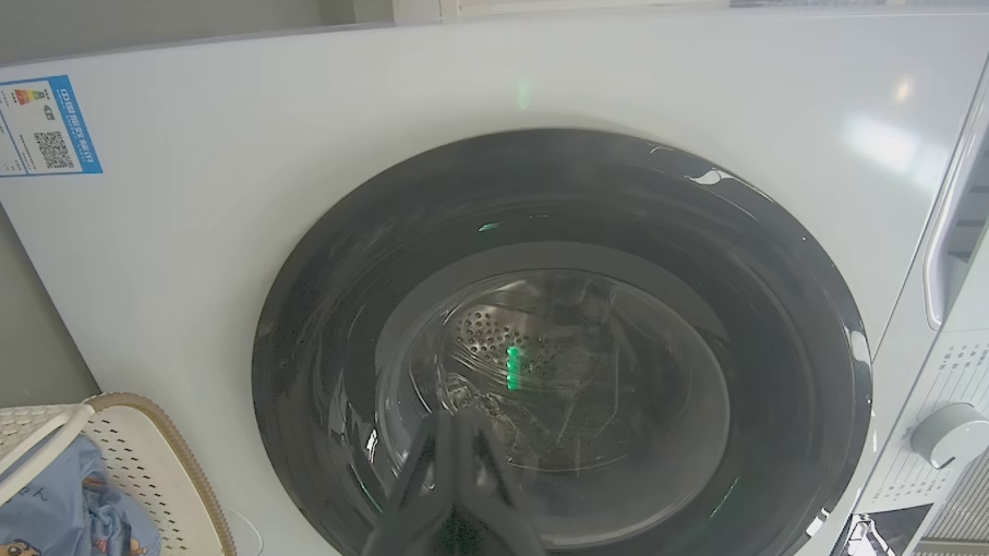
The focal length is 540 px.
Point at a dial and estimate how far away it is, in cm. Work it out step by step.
Pixel: (950, 434)
Opposite edges: (927, 461), (977, 410)
Span in the image = √((977 − 927)² + (461 − 410)²) = 71 px
Actual span ≈ 4.9 cm
Distance = focal length × actual span ÷ span in the image = 540 × 4.9 ÷ 71 = 37.3 cm
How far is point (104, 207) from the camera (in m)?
0.397
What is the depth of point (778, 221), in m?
0.299
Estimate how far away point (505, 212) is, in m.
0.327
